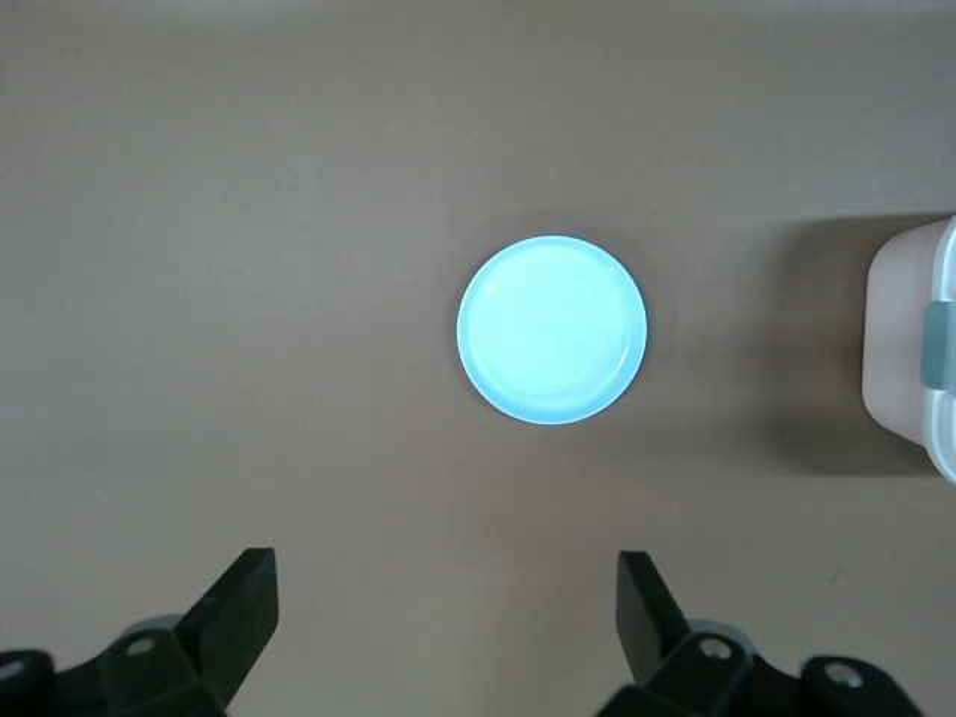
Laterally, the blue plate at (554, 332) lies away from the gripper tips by 8.2 cm to the right.
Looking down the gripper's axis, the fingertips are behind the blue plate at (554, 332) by 42.5 cm.
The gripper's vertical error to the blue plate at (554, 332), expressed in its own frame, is 5.8 cm up.
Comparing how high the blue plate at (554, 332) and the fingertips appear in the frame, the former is higher.
